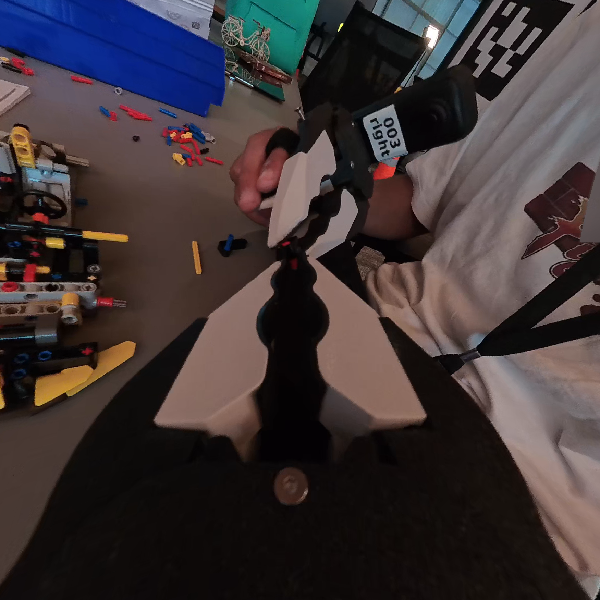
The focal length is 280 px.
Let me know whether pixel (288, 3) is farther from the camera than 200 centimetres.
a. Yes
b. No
b
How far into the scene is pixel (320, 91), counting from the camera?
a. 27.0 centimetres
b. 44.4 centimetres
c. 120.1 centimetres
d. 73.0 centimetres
c
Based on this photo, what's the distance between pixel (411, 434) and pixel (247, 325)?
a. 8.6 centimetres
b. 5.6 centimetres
b
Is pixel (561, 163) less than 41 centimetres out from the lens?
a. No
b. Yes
b
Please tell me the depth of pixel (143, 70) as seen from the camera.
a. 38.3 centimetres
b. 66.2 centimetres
a
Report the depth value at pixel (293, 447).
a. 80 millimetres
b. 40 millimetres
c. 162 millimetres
c
